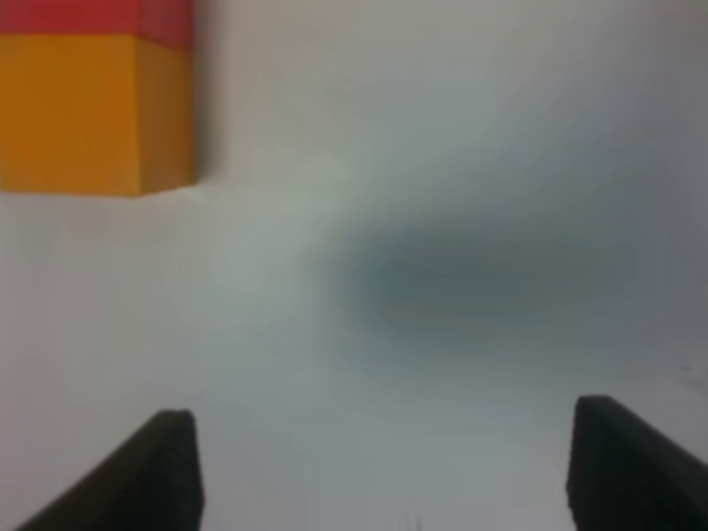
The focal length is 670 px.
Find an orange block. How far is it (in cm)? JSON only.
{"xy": [96, 105], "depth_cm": 17.5}
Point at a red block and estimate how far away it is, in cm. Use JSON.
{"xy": [163, 21], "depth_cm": 18.9}
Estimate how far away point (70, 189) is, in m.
0.179
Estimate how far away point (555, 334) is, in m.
0.219
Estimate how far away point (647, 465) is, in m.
0.092
